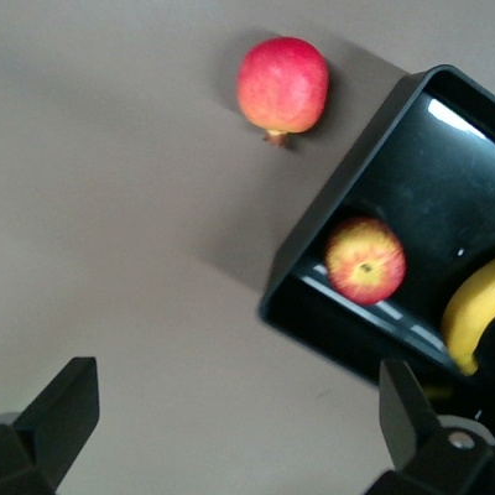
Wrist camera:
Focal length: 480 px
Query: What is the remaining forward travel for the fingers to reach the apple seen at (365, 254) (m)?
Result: 0.240
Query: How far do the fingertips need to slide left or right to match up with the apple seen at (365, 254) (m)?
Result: right by 0.091
